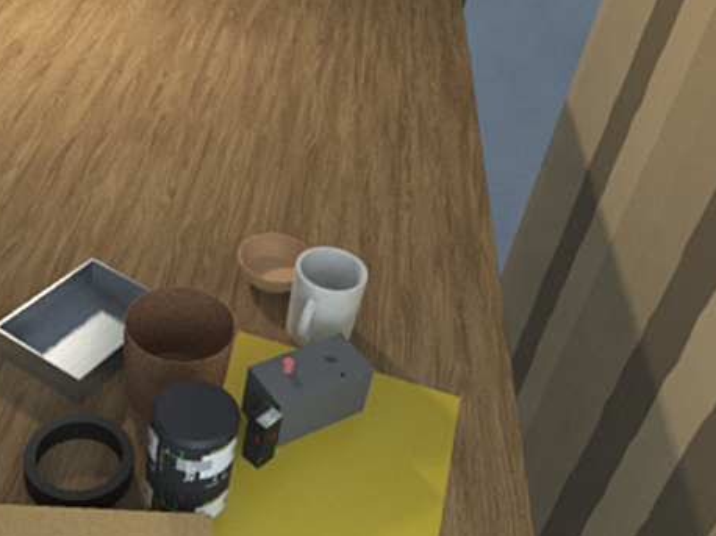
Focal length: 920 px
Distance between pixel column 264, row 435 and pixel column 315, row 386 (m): 0.07
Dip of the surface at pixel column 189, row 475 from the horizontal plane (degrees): 90
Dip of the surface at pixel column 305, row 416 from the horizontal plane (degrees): 90
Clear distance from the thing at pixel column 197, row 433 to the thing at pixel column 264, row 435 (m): 0.03
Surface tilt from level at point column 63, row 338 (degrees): 0
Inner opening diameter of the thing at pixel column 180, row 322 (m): 0.10
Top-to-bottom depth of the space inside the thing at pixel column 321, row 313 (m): 0.08
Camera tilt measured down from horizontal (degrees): 37
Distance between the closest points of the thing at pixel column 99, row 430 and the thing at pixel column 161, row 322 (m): 0.04
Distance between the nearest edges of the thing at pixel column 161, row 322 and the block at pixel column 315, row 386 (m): 0.02
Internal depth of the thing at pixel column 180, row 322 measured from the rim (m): 0.08
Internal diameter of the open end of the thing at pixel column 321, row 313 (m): 0.07
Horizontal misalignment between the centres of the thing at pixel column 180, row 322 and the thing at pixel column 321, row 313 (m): 0.19
